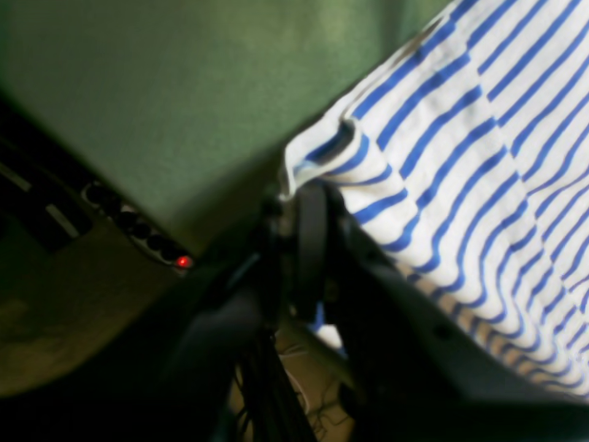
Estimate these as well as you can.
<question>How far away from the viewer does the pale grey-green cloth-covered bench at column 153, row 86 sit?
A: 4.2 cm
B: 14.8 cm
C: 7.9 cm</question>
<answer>B</answer>
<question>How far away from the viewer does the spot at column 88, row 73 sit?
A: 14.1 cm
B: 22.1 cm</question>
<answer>A</answer>
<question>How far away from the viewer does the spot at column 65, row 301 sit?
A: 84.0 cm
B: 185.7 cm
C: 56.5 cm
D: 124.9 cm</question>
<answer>A</answer>
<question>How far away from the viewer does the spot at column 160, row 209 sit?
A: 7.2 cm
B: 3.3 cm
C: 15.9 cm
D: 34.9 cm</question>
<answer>C</answer>
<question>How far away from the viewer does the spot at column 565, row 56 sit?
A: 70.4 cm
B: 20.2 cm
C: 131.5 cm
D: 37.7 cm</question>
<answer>B</answer>
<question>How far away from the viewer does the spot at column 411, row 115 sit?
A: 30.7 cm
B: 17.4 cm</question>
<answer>B</answer>
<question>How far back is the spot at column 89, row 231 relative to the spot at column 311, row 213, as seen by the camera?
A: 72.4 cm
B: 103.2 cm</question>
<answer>A</answer>
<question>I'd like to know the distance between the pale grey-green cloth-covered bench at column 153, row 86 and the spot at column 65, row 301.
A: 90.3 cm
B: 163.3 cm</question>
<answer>A</answer>
